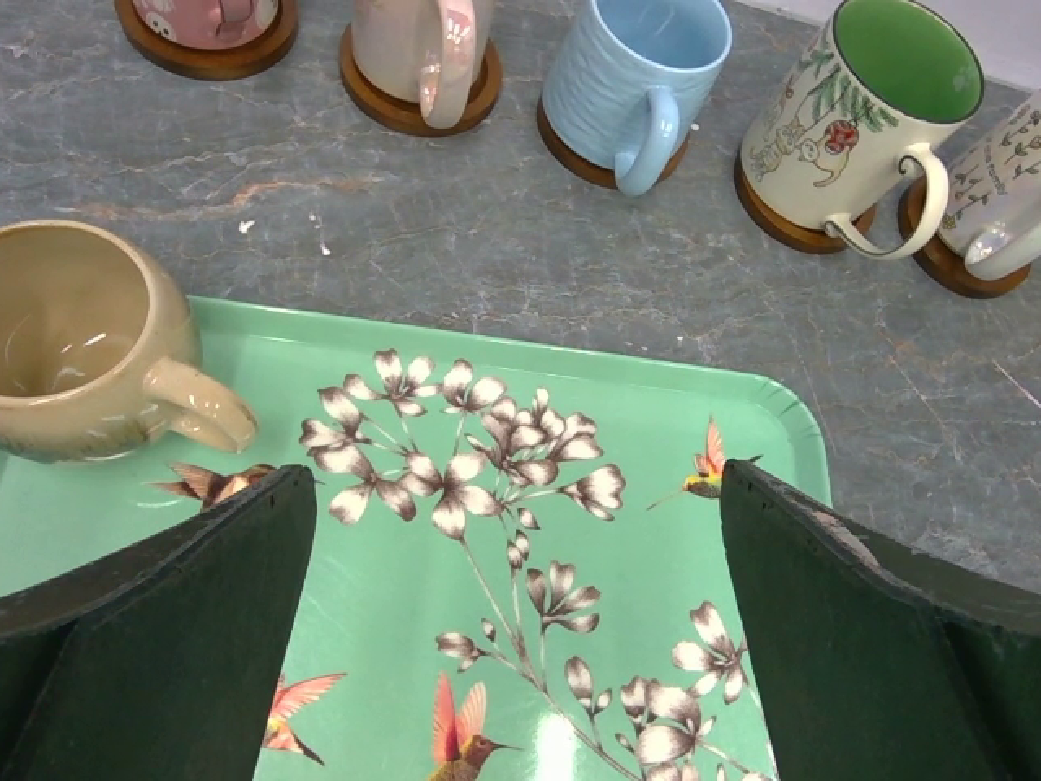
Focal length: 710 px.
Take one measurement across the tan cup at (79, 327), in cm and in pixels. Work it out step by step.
Actual size ≈ 10.1 cm
Edge pixels: (73, 221), (88, 460)
Size in pixels = √((88 − 73)² + (460 − 221)²) = 239 px
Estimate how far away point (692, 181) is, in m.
0.500
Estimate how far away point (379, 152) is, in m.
0.449
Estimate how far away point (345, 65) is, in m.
0.454
